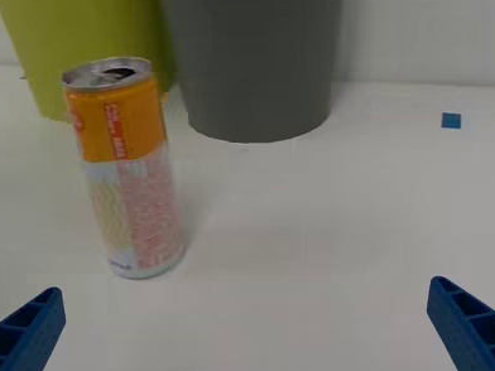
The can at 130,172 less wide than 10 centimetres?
yes
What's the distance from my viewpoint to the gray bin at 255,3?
41.0 centimetres
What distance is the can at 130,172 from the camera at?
27.9 centimetres
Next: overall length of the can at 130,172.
13.8 centimetres
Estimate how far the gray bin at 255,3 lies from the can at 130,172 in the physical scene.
20.2 centimetres
